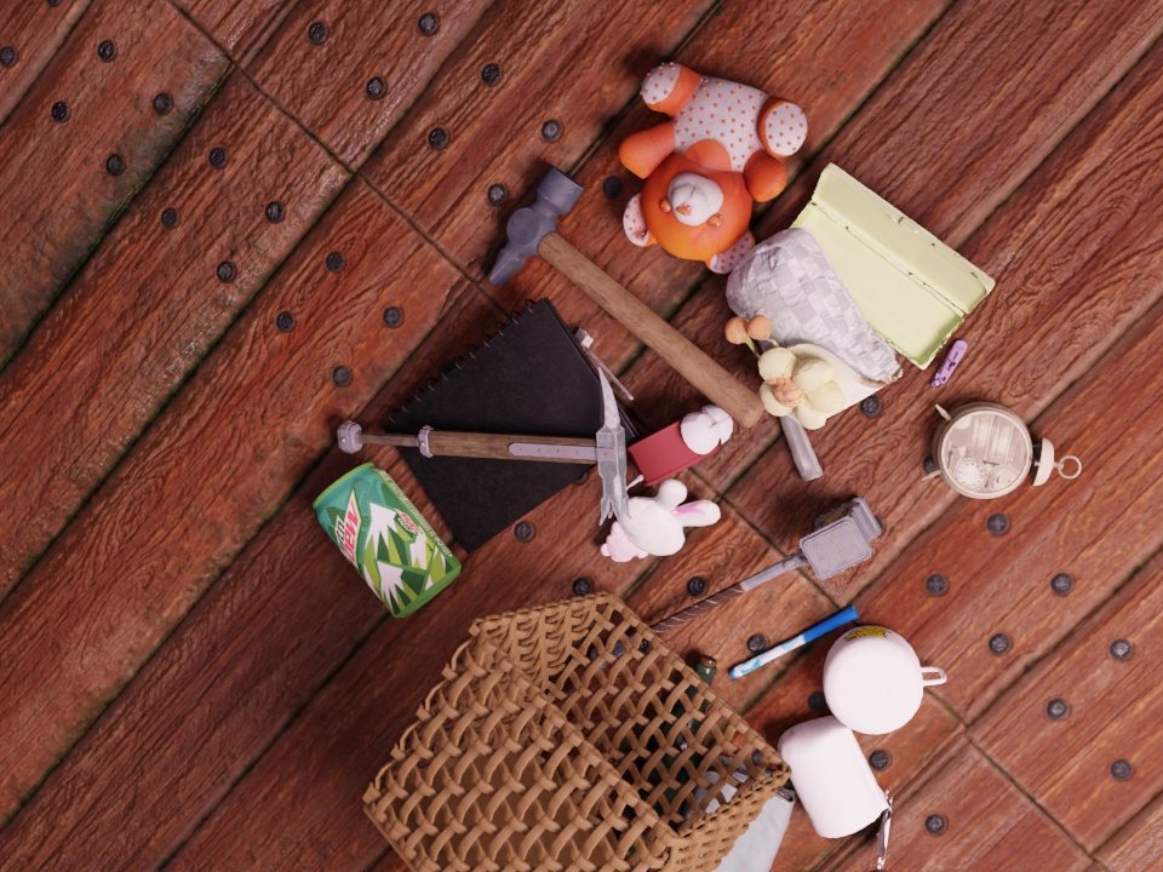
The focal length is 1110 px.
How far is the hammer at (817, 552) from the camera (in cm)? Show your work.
Edges: (655, 633), (863, 500)
Physical size across the view ≈ 24.1 cm
Size in the image = √((863 - 655)² + (633 - 500)²) = 247 px
Distance = focal length · physical size / size in the image = 1110 · 24.1 / 247 = 108.3 cm
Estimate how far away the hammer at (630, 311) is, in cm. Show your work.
Edges: (496, 257), (763, 410)
Physical size across the view ≈ 29.2 cm
Size in the image = √((763 - 496)² + (410 - 257)²) = 308 px
Distance = focal length · physical size / size in the image = 1110 · 29.2 / 308 = 105.2 cm
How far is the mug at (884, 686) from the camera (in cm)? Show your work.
Edges: (832, 645), (915, 714)
Physical size across the view ≈ 10.3 cm
Size in the image = √((915 - 832)² + (714 - 645)²) = 108 px
Distance = focal length · physical size / size in the image = 1110 · 10.3 / 108 = 105.9 cm
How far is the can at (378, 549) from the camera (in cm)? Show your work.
Edges: (336, 479), (434, 597)
Physical size across the view ≈ 15.4 cm
Size in the image = √((434 - 336)² + (597 - 479)²) = 153 px
Distance = focal length · physical size / size in the image = 1110 · 15.4 / 153 = 111.7 cm
